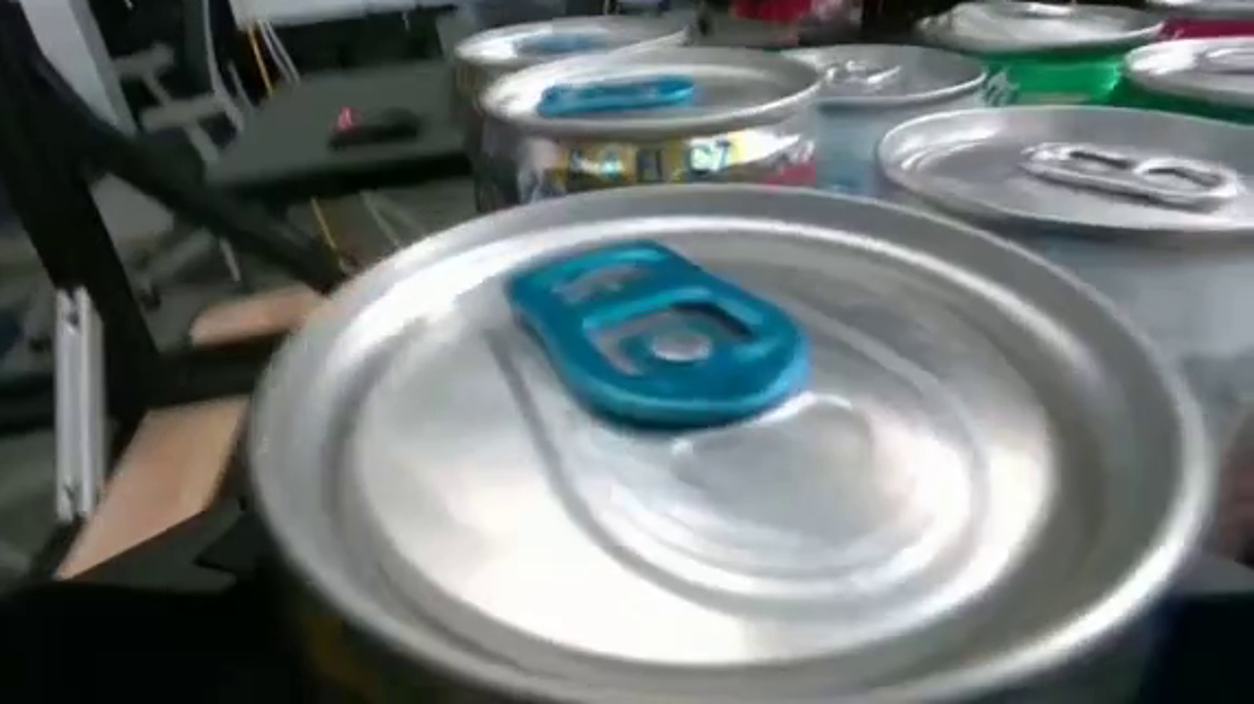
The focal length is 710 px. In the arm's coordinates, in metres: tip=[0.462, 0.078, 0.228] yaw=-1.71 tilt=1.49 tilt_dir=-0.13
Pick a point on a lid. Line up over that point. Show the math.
Lid: at (643, 93)
Going straight down, the gripper lands at: (634, 429)
Error right in the picture ≈ 0.006 m
Error up in the picture ≈ 0.015 m
Picture right, in the arm's axes = (cos(yaw), sin(yaw)) = (cos(-1.71), sin(-1.71)) = (-0.139, -0.990)
Picture up, in the arm's axes = (-sin(yaw), cos(yaw)) = (0.990, -0.139)
Move = error right × picture right + error up × picture up = 0.006 × (-0.139, -0.990) + 0.015 × (0.990, -0.139) = (0.014, -0.008) m
New position = tip + move = (0.462, 0.078) + (0.014, -0.008) = (0.476, 0.070) m
Length of the move = √(0.014² + (-0.008)²) = 0.016 m
Lined up before the move (within 0.02 m)? 0.016 < 0.02, so yes
